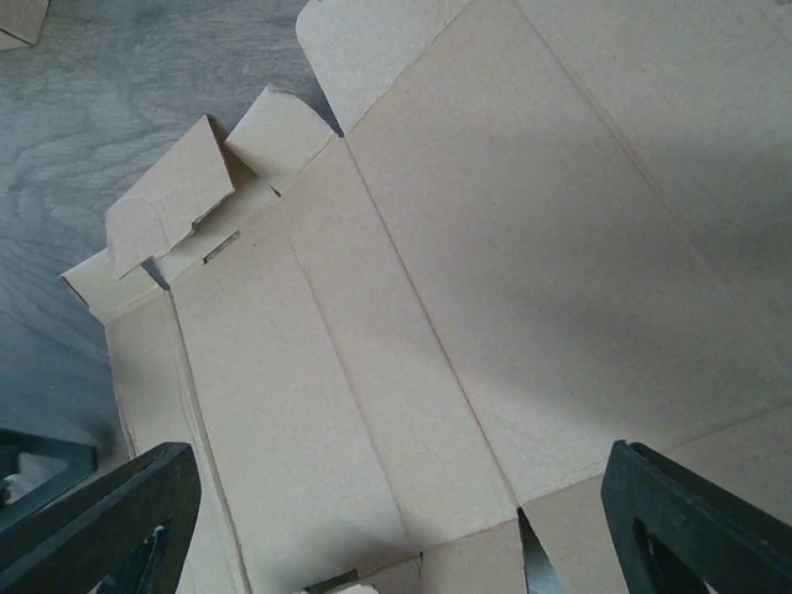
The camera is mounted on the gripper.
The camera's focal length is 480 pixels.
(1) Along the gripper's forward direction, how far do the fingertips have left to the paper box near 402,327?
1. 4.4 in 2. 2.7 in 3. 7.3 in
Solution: 1.
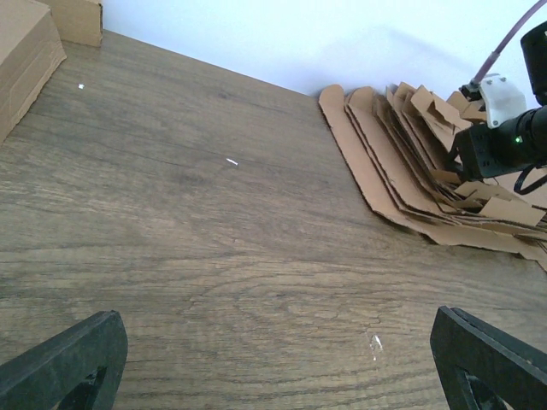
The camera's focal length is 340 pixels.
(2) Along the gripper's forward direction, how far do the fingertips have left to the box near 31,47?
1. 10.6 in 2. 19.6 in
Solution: 1.
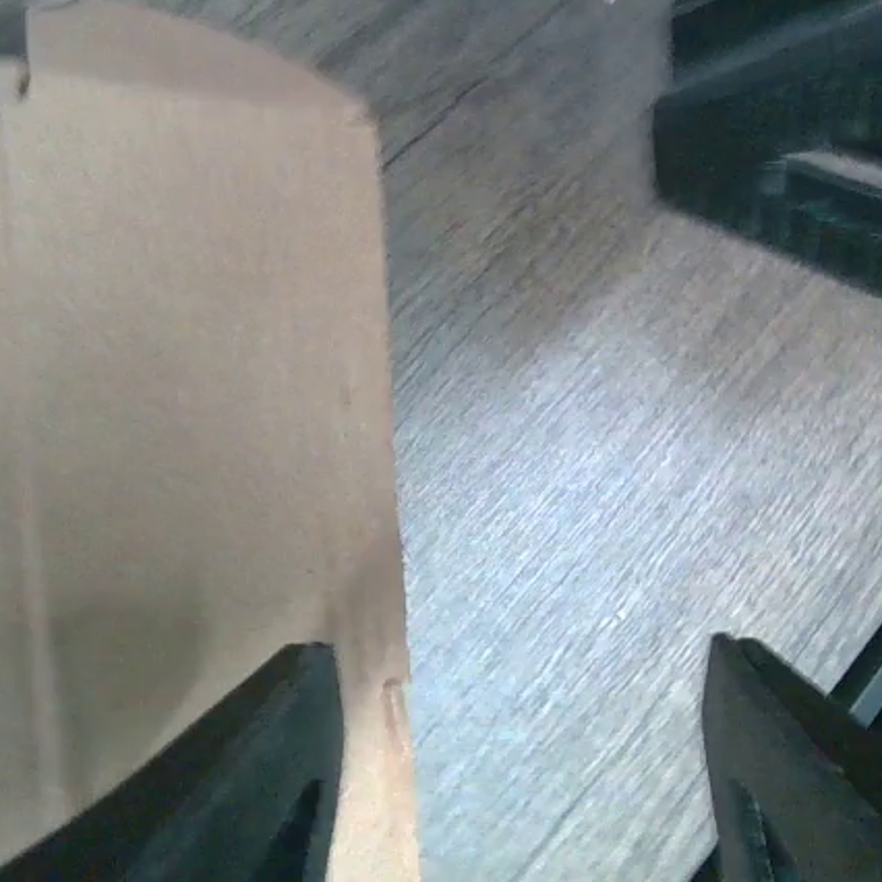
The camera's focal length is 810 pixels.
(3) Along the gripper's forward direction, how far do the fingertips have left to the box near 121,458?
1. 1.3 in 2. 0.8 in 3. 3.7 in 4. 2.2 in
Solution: 2.
